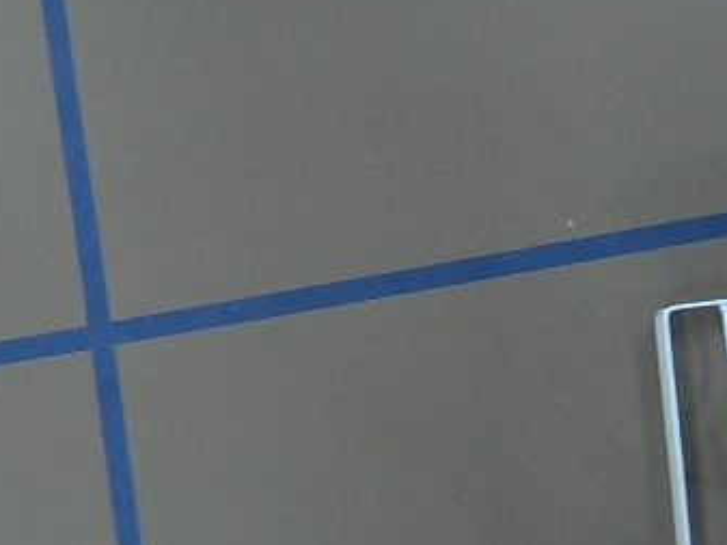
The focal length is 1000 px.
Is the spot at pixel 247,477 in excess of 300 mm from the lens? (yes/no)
yes
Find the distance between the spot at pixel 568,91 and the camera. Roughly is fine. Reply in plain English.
Around 430 mm.
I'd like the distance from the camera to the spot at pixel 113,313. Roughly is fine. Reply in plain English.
The depth is 426 mm.
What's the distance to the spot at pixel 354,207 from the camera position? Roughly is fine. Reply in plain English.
Around 427 mm.
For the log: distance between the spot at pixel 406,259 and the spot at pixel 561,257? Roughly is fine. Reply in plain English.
They're about 65 mm apart.
